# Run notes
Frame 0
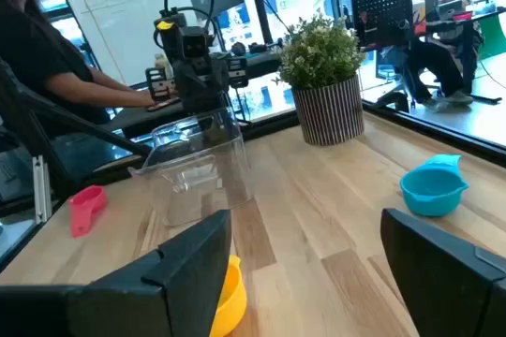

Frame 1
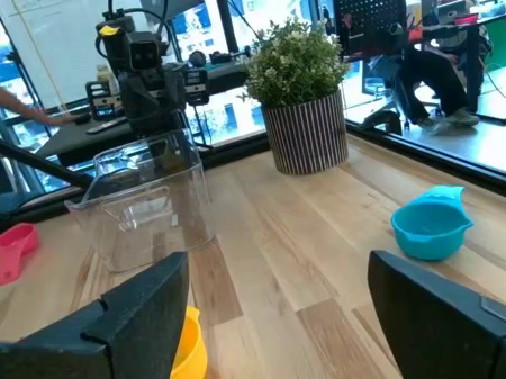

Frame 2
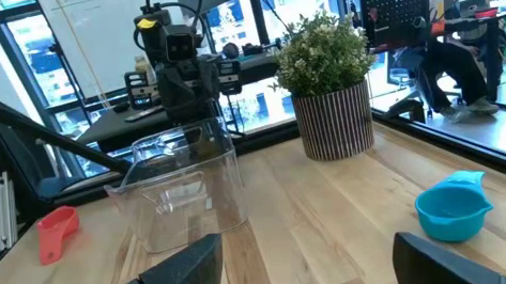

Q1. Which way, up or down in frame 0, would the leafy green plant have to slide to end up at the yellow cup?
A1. down

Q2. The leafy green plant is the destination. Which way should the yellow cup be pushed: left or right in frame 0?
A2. right

